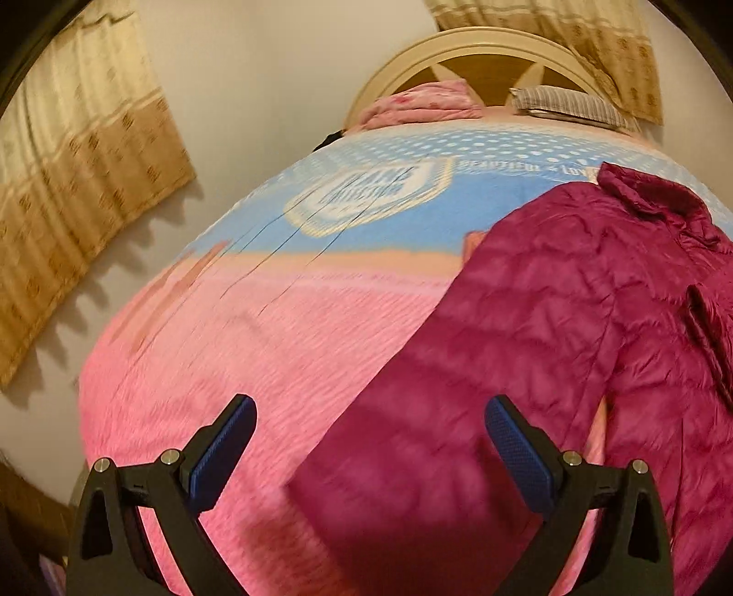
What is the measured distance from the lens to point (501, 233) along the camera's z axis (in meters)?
0.251

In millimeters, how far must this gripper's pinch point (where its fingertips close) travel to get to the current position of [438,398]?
55

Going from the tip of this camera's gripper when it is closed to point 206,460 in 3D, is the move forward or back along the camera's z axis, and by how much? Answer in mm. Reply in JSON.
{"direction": "back", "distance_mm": 66}

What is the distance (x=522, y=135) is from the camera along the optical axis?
2.055ft

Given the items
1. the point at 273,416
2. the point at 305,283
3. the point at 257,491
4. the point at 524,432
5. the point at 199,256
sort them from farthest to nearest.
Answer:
the point at 199,256, the point at 305,283, the point at 273,416, the point at 257,491, the point at 524,432

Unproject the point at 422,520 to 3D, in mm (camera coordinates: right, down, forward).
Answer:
(28, 101, 111)

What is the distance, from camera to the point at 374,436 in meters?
0.155

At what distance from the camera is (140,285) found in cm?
101.5

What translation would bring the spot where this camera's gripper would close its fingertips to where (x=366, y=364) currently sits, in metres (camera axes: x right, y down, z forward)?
(0.001, 0.002, 0.078)

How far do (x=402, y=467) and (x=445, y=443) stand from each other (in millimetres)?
26

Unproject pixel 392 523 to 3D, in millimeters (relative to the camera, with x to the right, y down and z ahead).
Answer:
(13, 104, 113)

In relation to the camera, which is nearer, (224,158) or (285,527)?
(285,527)

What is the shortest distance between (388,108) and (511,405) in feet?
4.350

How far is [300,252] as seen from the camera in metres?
0.367

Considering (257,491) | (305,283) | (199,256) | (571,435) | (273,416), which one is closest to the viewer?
(571,435)

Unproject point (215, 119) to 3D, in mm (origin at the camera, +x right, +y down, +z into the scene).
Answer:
(-855, -1107, 1162)

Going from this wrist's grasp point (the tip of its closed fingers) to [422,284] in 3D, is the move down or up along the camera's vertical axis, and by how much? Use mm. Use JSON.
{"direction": "up", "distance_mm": 63}

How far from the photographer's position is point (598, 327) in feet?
0.494

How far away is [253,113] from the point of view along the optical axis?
1381 mm

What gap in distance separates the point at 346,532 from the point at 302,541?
30 mm

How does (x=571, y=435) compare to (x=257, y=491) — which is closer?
(x=571, y=435)

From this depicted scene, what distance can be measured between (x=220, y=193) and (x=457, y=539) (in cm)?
169.8

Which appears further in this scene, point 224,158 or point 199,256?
point 224,158

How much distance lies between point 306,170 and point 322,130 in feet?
4.018

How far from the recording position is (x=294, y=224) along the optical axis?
1.471 ft

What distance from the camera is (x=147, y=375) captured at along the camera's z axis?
0.859ft
